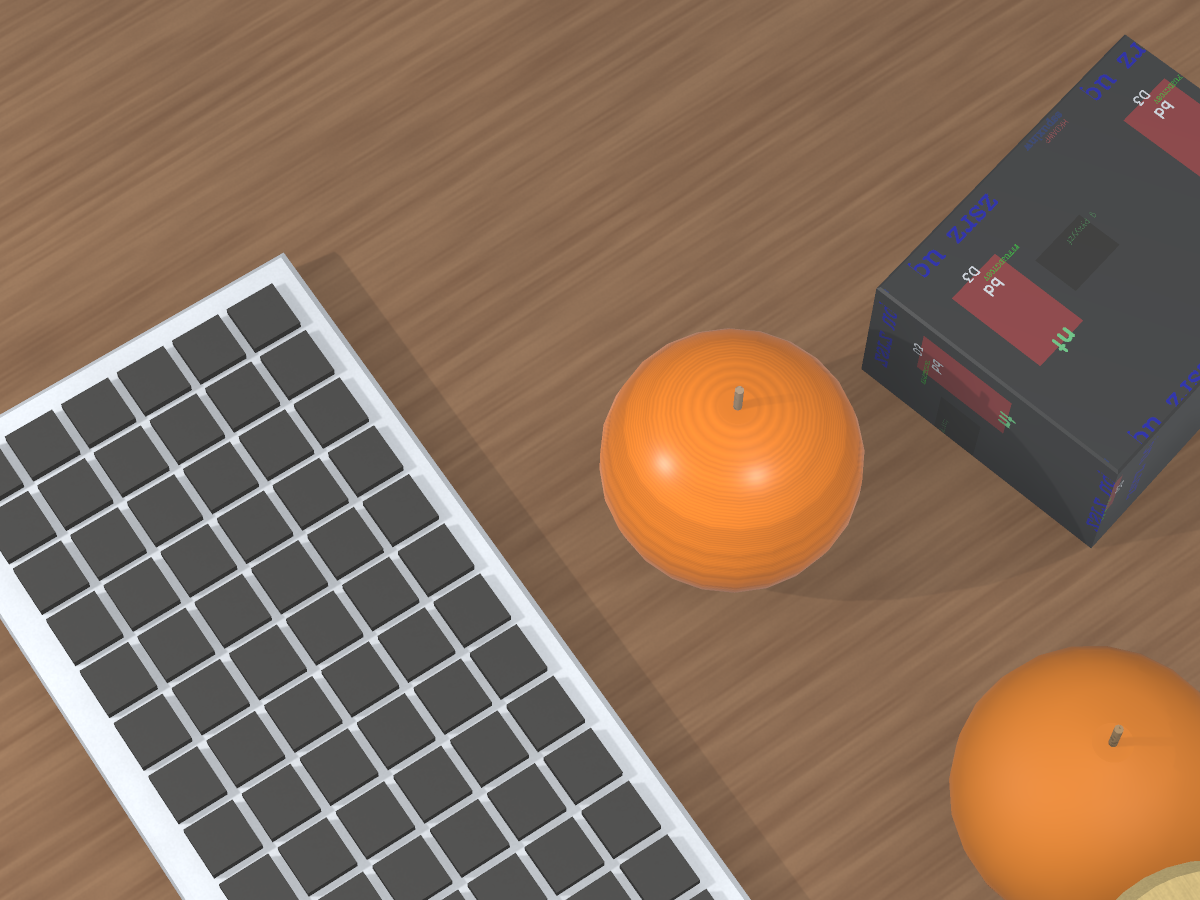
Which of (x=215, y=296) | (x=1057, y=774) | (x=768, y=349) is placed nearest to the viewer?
(x=1057, y=774)

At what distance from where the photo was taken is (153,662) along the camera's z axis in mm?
941

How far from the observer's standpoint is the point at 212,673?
937 millimetres

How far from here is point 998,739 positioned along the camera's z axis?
88.5 centimetres

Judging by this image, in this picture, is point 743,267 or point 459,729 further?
point 743,267

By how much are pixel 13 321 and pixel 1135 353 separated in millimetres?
337

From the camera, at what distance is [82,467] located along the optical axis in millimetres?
964

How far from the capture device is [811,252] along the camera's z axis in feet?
3.338

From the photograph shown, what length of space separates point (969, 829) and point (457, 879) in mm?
142

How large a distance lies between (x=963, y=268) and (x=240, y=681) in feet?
0.785

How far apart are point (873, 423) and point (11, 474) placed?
0.256 metres

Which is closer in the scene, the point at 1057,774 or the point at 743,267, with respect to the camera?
the point at 1057,774

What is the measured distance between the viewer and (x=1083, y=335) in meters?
0.946

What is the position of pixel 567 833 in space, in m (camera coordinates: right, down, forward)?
(-0.009, 0.107, 0.918)

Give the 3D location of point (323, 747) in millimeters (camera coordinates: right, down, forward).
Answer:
(-78, 84, 928)

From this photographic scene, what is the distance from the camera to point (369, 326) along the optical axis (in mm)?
1005

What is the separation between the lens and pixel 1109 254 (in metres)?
0.958
